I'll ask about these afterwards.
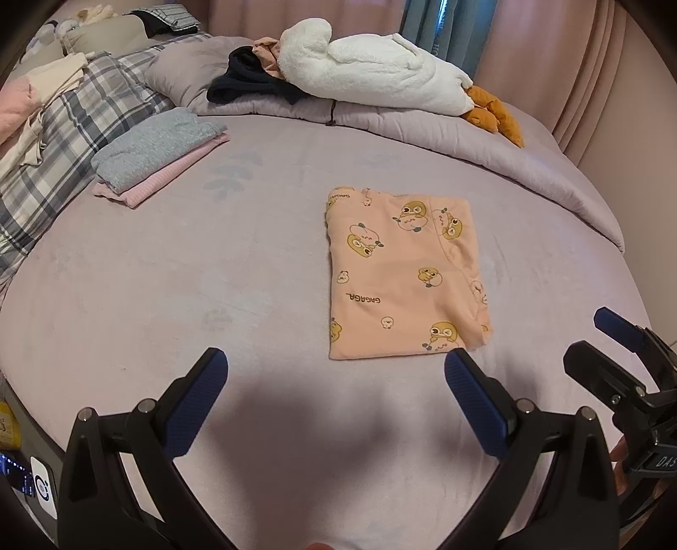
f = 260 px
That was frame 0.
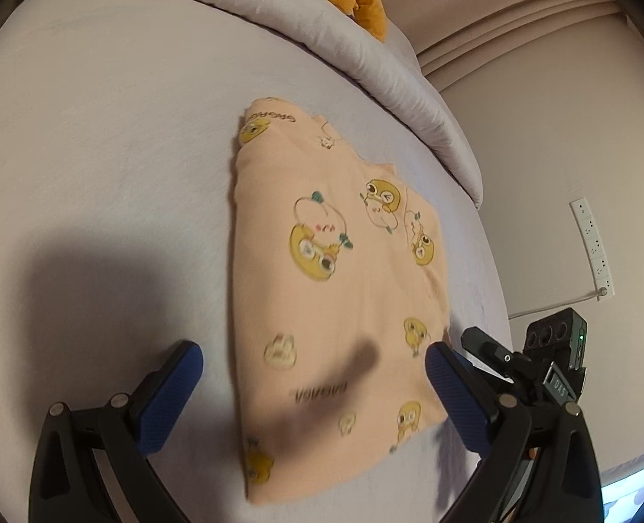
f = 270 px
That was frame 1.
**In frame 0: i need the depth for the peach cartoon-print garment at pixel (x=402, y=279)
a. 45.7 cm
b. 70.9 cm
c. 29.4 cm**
c

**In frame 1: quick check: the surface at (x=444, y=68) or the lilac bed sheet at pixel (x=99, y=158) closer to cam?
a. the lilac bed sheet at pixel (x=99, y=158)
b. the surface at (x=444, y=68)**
a

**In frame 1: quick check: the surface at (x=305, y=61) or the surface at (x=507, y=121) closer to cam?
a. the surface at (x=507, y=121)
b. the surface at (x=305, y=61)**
b

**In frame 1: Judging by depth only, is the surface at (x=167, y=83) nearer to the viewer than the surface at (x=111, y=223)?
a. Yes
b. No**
b

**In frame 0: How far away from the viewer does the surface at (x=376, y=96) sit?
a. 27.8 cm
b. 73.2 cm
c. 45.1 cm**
c

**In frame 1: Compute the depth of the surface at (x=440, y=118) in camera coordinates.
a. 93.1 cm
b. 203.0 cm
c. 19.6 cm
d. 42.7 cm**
d

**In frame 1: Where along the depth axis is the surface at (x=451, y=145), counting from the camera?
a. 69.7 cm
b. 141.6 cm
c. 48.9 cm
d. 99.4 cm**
c

